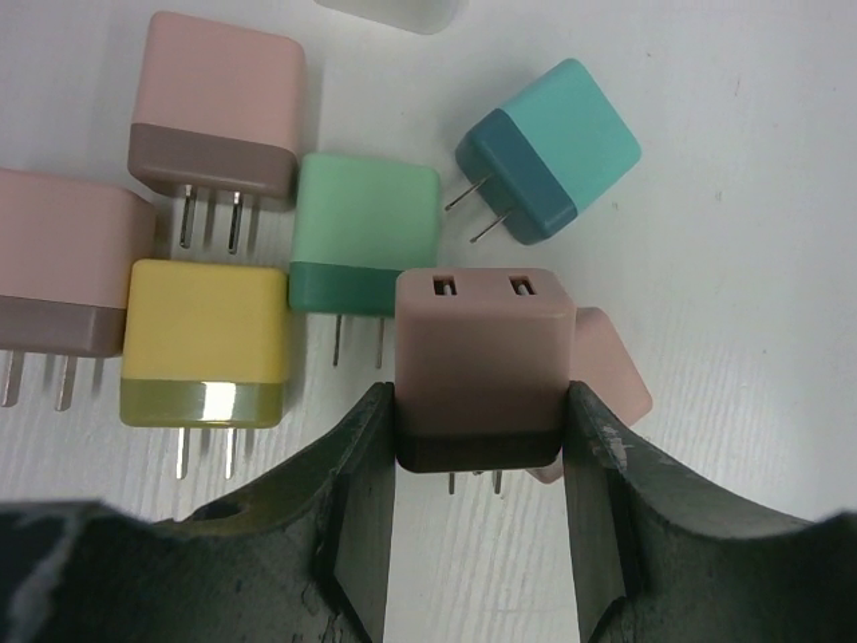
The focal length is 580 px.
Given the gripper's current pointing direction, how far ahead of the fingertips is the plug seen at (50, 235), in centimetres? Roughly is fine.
3 centimetres
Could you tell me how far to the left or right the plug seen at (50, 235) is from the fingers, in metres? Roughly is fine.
left by 0.11 metres
